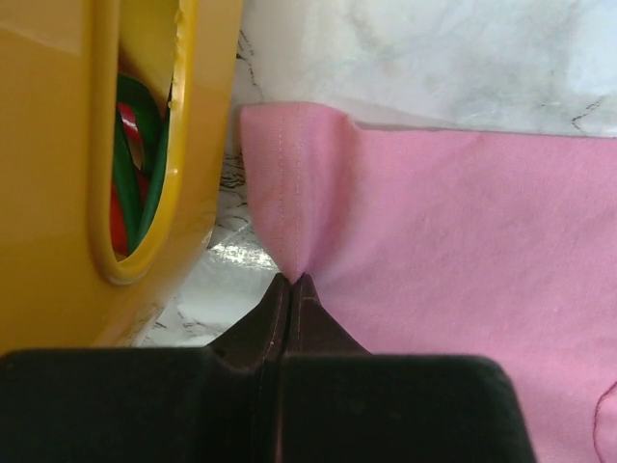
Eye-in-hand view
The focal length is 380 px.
Q1. Estimate how far from the lens the spot at pixel (595, 415) is. Answer in inches. Round it. Tell me briefly.
A1. 6 in from the camera.

Q2. Estimate how far from the lens the spot at pixel (555, 349) is. Answer in inches. Round it. Tell me briefly.
A2. 6 in from the camera.

Q3. Estimate how far from the lens the spot at pixel (371, 229) is. Answer in inches. Round it. Tell me briefly.
A3. 6 in from the camera.

Q4. Estimate how far from the lens the spot at pixel (160, 336) is. Answer in inches. Round it. Tell me briefly.
A4. 7 in from the camera.

Q5. Estimate how far from the lens the spot at pixel (342, 181) is. Answer in inches. Round it. Tell me briefly.
A5. 5 in from the camera.

Q6. Estimate how far from the lens the spot at pixel (393, 74) is. Answer in inches. Round it. Tell me briefly.
A6. 5 in from the camera.

Q7. How far into the scene is the spot at pixel (594, 190), counting from the camera, in inches? Round it. Tell me briefly.
A7. That's 5 in.

Q8. What distance is there between the spot at pixel (160, 336) and the spot at pixel (342, 181), in inches? Round it. Tell me briefly.
A8. Around 4 in, point to point.

